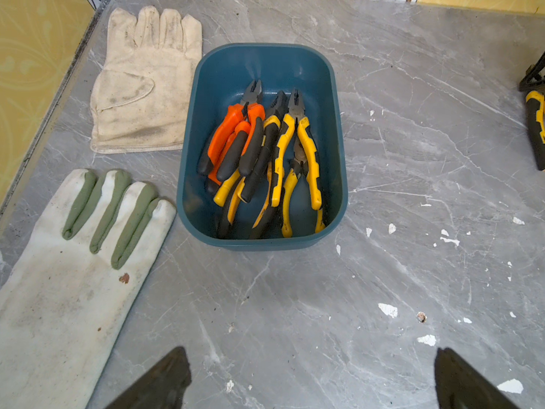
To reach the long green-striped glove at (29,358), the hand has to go left.
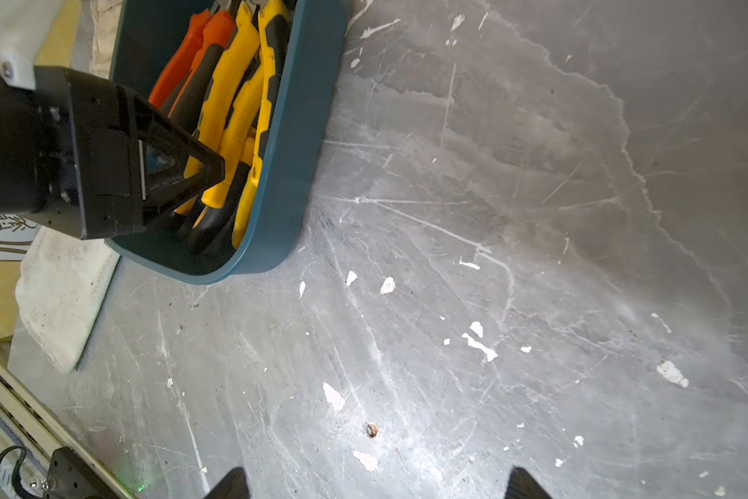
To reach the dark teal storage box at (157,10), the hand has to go left.
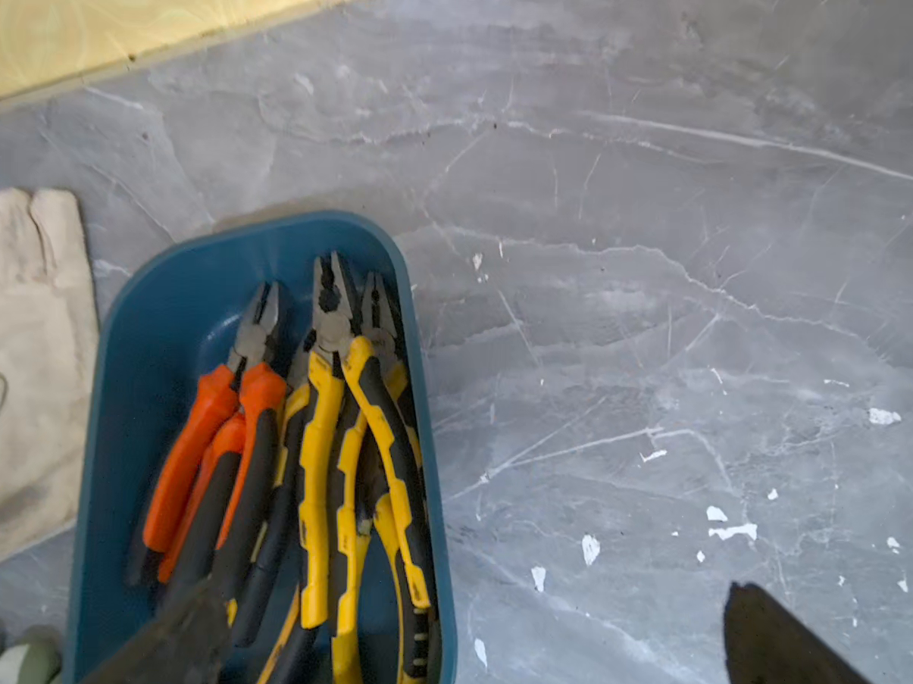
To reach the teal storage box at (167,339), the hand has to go left.
